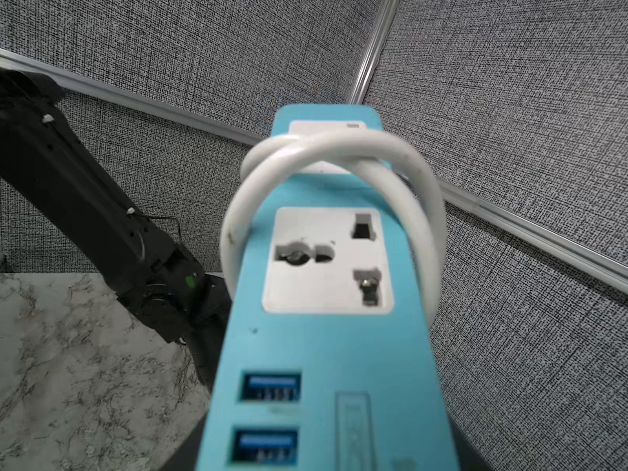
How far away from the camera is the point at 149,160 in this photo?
0.67 meters

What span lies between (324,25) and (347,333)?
0.84 metres

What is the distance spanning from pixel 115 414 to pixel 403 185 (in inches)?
22.65

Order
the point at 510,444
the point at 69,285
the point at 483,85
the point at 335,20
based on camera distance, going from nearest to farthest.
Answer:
the point at 510,444
the point at 483,85
the point at 69,285
the point at 335,20

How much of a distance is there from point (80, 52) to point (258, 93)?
355 mm

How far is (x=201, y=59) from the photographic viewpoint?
2.008 ft

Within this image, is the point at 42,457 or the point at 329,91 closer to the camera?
the point at 42,457

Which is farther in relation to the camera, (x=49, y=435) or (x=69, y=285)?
(x=69, y=285)

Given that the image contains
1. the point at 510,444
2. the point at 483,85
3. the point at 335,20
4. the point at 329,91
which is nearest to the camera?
the point at 510,444

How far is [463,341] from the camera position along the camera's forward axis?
0.54 m

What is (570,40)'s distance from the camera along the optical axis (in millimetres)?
414

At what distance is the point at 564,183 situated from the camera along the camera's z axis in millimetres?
414

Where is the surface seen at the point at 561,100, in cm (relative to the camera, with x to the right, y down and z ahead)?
(42.2, -21.5, 42.0)

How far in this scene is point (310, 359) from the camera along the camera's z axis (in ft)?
0.20

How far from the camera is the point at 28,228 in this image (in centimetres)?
61.7

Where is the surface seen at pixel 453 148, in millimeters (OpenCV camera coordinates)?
(317, -184, 578)

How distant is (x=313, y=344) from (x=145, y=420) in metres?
0.54

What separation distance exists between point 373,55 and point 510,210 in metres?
0.58

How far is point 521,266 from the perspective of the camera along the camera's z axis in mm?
461

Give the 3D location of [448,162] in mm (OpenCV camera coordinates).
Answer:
(311, -157, 586)

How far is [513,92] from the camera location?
48.0cm

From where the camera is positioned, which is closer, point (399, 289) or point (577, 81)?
point (399, 289)

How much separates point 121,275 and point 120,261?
1.4 centimetres
